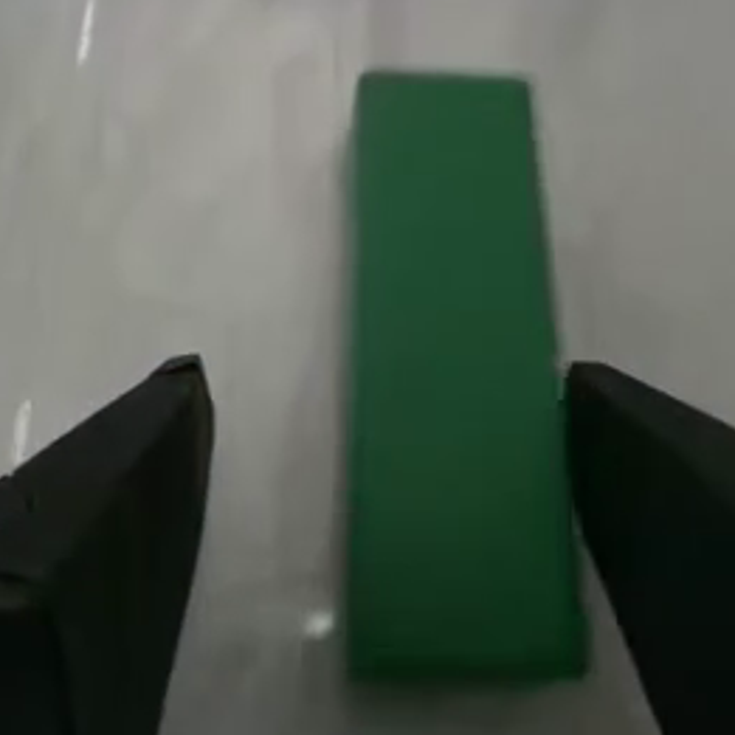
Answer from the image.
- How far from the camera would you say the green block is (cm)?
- 10.0 centimetres
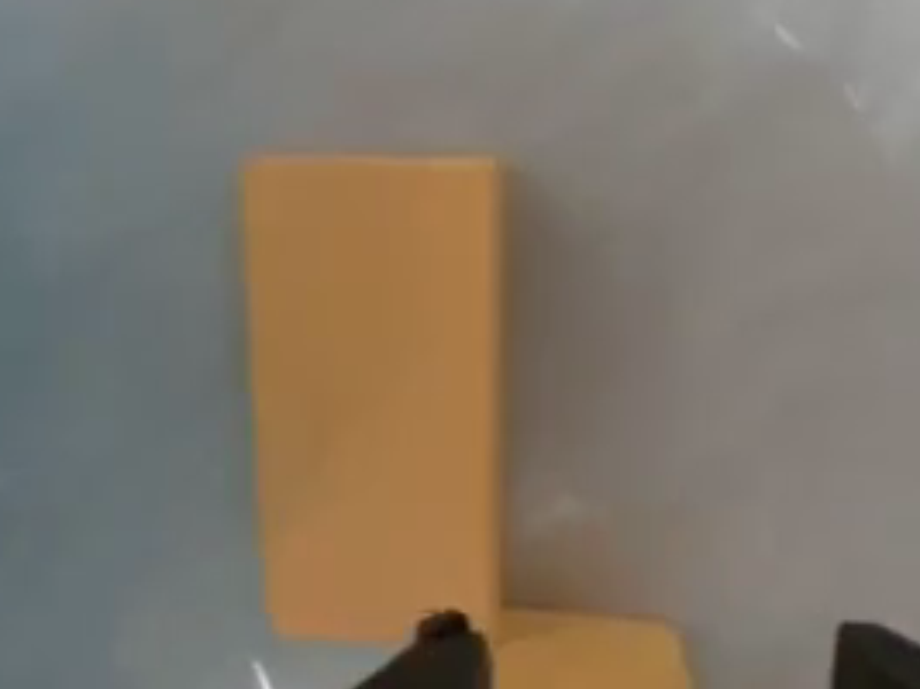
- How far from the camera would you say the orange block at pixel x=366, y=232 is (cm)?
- 13.3 centimetres
